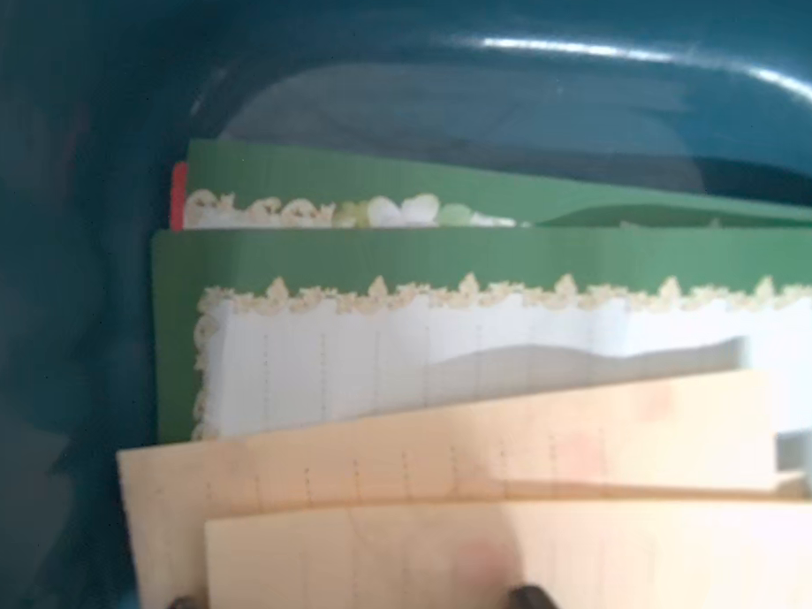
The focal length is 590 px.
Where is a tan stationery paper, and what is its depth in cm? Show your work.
Position in the image: (652, 437)
Endpoints: (131, 538), (773, 434)
Span in pixels = sqrt((773 - 131)^2 + (538 - 434)^2) = 650 px
Actual span: about 10.3 cm
Depth = focal length * actual span / span in pixels = 590 * 10.3 / 650 = 9.3 cm
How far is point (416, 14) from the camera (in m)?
0.098
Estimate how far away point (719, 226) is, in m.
0.099
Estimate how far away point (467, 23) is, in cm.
9.9
